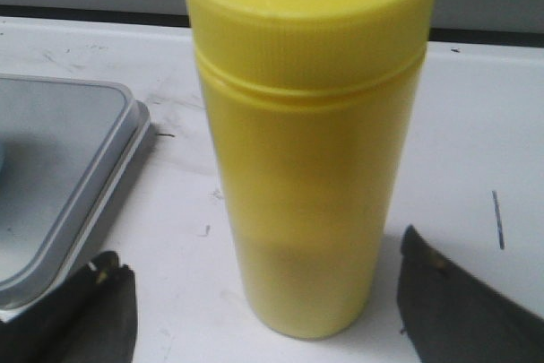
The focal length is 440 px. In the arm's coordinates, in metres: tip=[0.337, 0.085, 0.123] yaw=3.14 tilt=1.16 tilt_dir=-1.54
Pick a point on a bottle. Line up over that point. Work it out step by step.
Bottle: pixel (309, 41)
Where the gripper would land: below the picture
Offset right in the picture ≈ 0.015 m
Offset up in the picture ≈ 0.021 m
Picture right, in the arm's axes = (cos(yaw), sin(yaw)) = (cos(3.14), sin(3.14)) = (-1.000, 0.002)
Picture up, in the arm's axes = (-sin(yaw), cos(yaw)) = (-0.002, -1.000)
Move = offset right * picture right + offset up * picture up = 0.015 * (-1.000, 0.002) + 0.021 * (-0.002, -1.000) = (-0.015, -0.021) m
Target = tip + move = (0.337, 0.085) + (-0.015, -0.021) = (0.322, 0.064) m
Length of the move = sqrt((-0.015)^2 + (-0.021)^2) = 0.026 m
Lined up to begin with (within 0.02 m)? 0.026 >= 0.02, so no
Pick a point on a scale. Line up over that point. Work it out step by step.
Scale: pixel (71, 133)
Where the gripper would land: below the picture
Offset right in the picture ≈ -0.115 m
Offset up in the picture ≈ 0.134 m
Picture right, in the arm's axes = (cos(yaw), sin(yaw)) = (cos(3.14), sin(3.14)) = (-1.000, 0.002)
Picture up, in the arm's axes = (-sin(yaw), cos(yaw)) = (-0.002, -1.000)
Move = offset right * picture right + offset up * picture up = -0.115 * (-1.000, 0.002) + 0.134 * (-0.002, -1.000) = (0.115, -0.134) m
Target = tip + move = (0.337, 0.085) + (0.115, -0.134) = (0.452, -0.049) m
Length of the move = sqrt(0.115^2 + (-0.134)^2) = 0.177 m
Lined up to begin with (within 0.02 m)? 0.177 >= 0.02, so no
